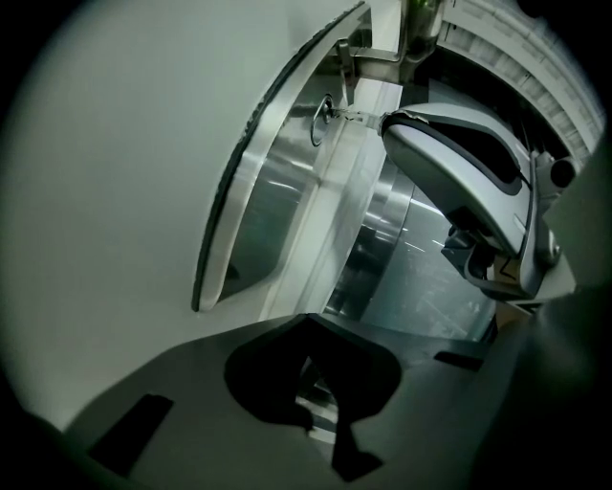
What distance separates point (407,189) from the camera?

457 mm or so.

What distance separates the key located at (356,118) from the camera?

70 mm or so.

What distance separates the lock cylinder located at (322,122) from the camera?

77 mm or so.

What distance separates point (362,128) from the camera?

118 mm or so.

What distance separates point (405,239) from the camera?

467 mm or so.

What distance separates point (321,178) from the camera?

125 mm or so.

Estimate the true distance between the lock cylinder located at (322,122) and the key located at (356,118).

Around 22 mm, point to point.

Please tell me whether point (363,130) or point (399,179) is farther from the camera.

Farther: point (399,179)

